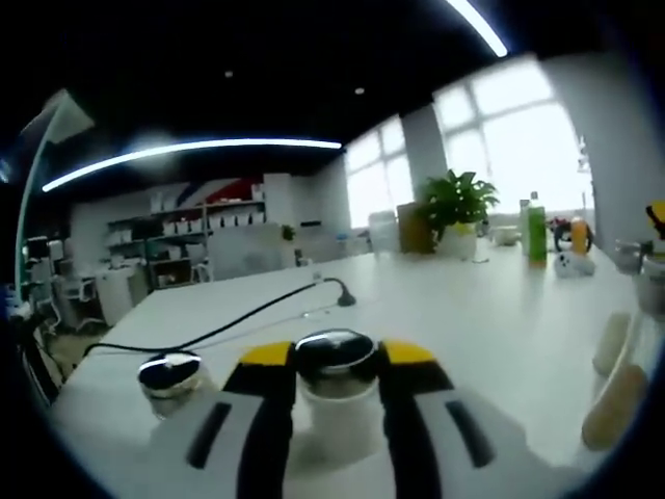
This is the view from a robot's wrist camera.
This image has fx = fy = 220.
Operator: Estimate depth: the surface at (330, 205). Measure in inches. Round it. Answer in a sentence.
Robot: The camera is separated from the surface at (330, 205) by 205 inches.
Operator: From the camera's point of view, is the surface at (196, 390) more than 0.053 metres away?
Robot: yes
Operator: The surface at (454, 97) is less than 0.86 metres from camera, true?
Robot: no
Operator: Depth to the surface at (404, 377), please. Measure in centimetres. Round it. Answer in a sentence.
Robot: The distance between the lens and the surface at (404, 377) is 7 centimetres.
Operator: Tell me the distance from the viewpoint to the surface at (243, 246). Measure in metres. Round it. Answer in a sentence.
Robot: The camera is separated from the surface at (243, 246) by 1.27 metres.
